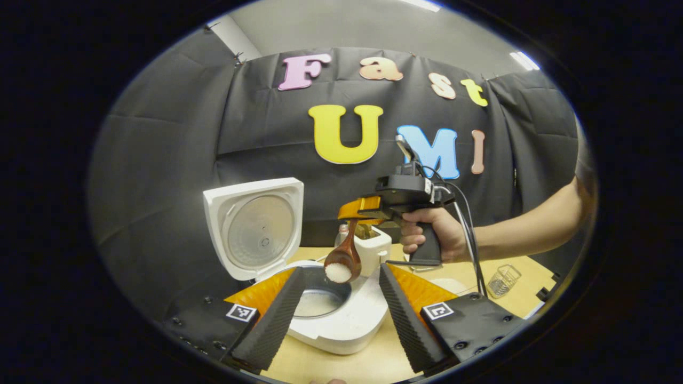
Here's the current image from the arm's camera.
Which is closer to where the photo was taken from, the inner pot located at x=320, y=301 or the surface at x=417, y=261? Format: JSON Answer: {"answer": "surface at x=417, y=261"}
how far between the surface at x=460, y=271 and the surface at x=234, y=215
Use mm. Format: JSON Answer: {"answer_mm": 823}
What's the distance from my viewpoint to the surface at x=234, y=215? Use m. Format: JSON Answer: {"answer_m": 0.268}
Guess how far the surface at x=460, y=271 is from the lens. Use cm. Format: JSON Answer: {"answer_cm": 52.5}
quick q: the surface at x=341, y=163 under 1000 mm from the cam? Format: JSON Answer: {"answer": true}
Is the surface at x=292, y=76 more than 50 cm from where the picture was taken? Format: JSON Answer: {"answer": true}
